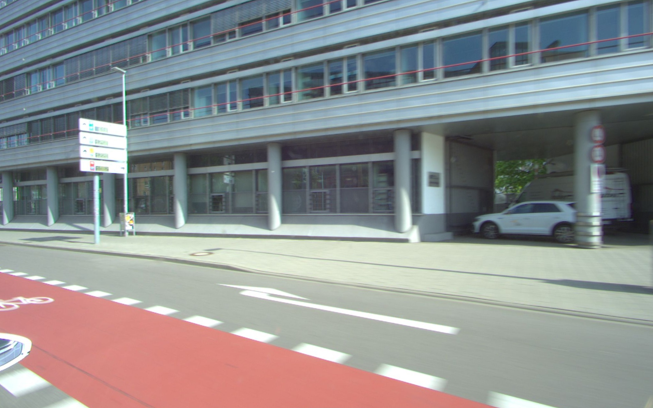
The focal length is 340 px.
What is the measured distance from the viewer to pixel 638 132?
547 inches

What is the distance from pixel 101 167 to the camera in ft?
50.6

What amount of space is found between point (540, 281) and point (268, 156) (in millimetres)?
12265

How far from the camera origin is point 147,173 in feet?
65.1

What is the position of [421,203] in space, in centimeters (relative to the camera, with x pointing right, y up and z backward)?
(388, 3, -1364)

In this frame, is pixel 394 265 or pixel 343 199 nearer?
pixel 394 265

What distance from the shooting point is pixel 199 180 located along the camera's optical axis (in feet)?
61.6

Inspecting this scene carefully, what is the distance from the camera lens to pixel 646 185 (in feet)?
48.9

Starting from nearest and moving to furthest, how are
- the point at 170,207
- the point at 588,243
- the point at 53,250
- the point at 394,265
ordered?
the point at 394,265 < the point at 588,243 < the point at 53,250 < the point at 170,207

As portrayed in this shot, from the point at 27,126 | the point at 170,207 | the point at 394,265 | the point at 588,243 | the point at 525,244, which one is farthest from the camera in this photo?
the point at 27,126

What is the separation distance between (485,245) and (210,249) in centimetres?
991

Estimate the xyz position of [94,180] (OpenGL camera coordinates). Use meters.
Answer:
(-15.32, 1.49, -22.14)

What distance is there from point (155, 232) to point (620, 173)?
2276 cm

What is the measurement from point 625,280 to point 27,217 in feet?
112

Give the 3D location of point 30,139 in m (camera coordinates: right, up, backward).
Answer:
(-20.42, 4.27, -23.28)

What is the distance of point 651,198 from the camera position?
14919 millimetres

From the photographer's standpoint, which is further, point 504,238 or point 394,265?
point 504,238

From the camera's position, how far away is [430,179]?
552 inches

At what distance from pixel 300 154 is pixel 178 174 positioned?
700cm

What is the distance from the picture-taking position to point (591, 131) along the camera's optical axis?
35.2 feet

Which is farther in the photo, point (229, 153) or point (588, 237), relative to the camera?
point (229, 153)

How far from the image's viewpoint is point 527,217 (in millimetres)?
12906

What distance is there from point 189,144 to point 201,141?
29.3 inches
